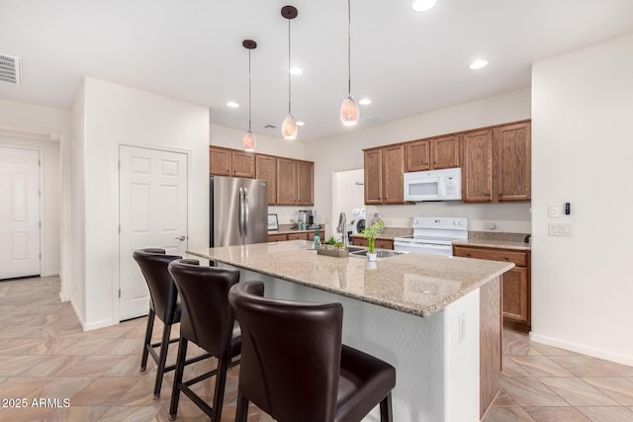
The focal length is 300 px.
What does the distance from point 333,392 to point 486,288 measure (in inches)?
50.1

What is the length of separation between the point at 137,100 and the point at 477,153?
423cm

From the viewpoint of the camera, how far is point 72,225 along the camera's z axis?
163 inches

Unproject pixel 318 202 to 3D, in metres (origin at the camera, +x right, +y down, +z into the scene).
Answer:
(0.05, -0.19, 6.19)

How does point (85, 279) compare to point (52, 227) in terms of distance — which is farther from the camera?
point (52, 227)

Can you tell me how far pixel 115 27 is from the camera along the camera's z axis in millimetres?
2352

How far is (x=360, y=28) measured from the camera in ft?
7.81

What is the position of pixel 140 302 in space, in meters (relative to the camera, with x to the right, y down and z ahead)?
(-2.17, 1.13, 3.66)

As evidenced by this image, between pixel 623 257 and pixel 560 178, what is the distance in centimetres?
81

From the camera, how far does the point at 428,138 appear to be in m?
4.20

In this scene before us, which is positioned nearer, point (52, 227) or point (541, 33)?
point (541, 33)

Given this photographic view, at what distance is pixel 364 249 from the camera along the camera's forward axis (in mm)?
2721

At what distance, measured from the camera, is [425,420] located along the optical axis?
1.43 meters

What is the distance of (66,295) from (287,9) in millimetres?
4840

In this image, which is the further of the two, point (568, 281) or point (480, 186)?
point (480, 186)

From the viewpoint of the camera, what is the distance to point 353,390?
1139 mm

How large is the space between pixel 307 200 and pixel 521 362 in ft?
14.4

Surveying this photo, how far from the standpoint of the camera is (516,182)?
3.46 meters

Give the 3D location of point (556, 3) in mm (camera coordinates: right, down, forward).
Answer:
(1688, -1462, 2090)

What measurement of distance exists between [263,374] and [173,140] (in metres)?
3.60

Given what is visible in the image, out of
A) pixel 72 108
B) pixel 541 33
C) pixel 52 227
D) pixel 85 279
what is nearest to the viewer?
pixel 541 33

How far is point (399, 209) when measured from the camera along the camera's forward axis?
16.0 ft

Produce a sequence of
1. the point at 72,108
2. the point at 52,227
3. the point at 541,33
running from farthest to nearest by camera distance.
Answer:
the point at 52,227 > the point at 72,108 > the point at 541,33
